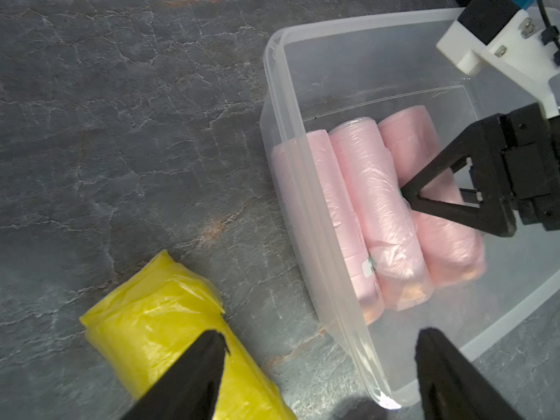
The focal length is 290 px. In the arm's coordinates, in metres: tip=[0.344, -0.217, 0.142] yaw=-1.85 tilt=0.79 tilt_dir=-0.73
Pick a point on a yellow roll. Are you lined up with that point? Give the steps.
Yellow roll: at (169, 328)
Where the gripper would land if lowered vertically: (244, 295)
Gap right in the picture ≈ -0.047 m
Gap up in the picture ≈ -0.007 m
Picture right, in the arm's axes = (cos(yaw), sin(yaw)) = (cos(-1.85), sin(-1.85)) = (-0.276, -0.961)
Picture up, in the arm's axes = (-sin(yaw), cos(yaw)) = (0.961, -0.276)
Move = gap right * picture right + gap up * picture up = -0.047 * (-0.276, -0.961) + (-0.007) * (0.961, -0.276) = (0.006, 0.047) m
Target = tip + move = (0.344, -0.217) + (0.006, 0.047) = (0.350, -0.170) m
Distance to move = sqrt(0.006^2 + 0.047^2) = 0.047 m
Lined up (within 0.02 m)? 0.047 >= 0.02, so no
